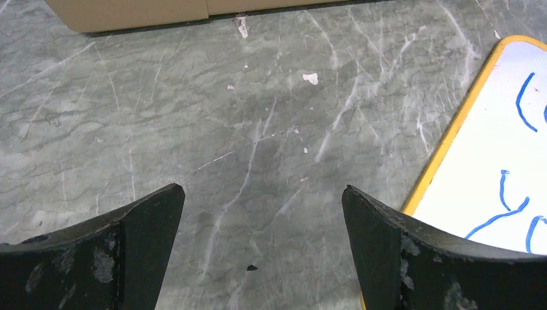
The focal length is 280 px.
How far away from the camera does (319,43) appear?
232mm

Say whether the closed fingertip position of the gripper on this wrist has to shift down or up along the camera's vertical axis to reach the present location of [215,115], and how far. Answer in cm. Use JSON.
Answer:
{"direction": "up", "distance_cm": 4.7}

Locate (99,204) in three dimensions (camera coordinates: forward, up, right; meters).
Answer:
(0.174, -0.030, -0.110)

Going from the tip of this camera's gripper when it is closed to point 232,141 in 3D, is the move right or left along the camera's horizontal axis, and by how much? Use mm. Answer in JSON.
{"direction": "left", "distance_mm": 22}

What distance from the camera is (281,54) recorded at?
0.225m

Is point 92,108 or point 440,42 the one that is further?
point 440,42

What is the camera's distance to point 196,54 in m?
0.220

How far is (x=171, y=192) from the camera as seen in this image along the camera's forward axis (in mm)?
131

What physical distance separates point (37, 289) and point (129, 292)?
0.133 feet

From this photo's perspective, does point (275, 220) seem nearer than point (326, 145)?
Yes

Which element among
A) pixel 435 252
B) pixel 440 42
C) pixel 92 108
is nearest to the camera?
pixel 435 252

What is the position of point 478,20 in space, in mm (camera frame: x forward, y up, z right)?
(253, 125, 190)

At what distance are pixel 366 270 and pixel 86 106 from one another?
209 mm

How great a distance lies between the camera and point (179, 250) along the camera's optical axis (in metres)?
0.167

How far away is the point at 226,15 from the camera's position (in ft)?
0.778

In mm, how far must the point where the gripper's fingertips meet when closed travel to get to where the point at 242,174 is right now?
40

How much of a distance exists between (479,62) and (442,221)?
0.490 ft

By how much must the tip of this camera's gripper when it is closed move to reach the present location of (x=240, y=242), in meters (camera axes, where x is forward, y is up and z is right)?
(0.021, -0.035, -0.014)

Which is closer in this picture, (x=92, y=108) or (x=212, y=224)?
(x=212, y=224)

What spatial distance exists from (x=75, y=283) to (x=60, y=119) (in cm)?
16.9

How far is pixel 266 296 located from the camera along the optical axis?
16.1 centimetres

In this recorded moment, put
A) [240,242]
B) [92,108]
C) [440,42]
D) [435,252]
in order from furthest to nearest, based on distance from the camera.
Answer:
[440,42]
[92,108]
[240,242]
[435,252]

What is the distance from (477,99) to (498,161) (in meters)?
0.053

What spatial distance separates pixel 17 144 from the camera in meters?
0.185

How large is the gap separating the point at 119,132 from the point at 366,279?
7.00 inches

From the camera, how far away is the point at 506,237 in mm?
179

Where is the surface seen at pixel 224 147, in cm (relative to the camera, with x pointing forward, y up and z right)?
(19.3, 0.6, -3.4)
